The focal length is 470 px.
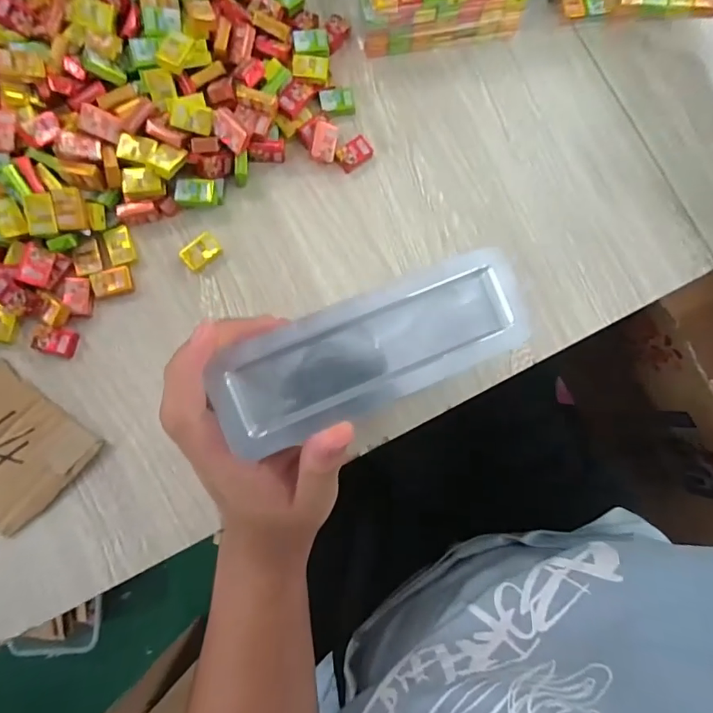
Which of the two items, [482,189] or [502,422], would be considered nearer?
[482,189]

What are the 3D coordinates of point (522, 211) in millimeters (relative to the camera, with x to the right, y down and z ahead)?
(124, -109, 353)

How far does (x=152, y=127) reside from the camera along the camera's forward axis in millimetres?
319

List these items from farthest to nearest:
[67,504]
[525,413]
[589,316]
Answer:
[525,413] > [589,316] > [67,504]

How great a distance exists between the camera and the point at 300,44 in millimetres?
348

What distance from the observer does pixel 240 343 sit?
0.663ft

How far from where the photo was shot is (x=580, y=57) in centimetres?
37.7

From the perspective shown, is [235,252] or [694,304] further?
[694,304]

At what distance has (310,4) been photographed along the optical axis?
1.221 ft

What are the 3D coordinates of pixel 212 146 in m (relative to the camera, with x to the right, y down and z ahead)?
(-0.098, -0.142, 0.320)

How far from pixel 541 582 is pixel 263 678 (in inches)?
7.82

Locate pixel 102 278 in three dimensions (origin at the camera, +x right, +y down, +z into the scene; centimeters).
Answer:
(-17.6, -5.4, 32.7)

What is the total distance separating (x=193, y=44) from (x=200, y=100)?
4.4cm

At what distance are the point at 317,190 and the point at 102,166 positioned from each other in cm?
14.6

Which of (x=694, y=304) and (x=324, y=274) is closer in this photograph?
(x=324, y=274)

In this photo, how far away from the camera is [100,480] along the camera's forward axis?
1.037 feet

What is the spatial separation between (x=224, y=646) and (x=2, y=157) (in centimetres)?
34.9

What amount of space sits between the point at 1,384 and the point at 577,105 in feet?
1.531

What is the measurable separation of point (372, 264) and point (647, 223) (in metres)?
0.215

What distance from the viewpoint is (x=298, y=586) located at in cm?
29.6

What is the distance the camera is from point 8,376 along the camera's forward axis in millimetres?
318

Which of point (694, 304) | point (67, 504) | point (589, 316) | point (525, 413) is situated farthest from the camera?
point (694, 304)

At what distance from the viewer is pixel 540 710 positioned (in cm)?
24.8
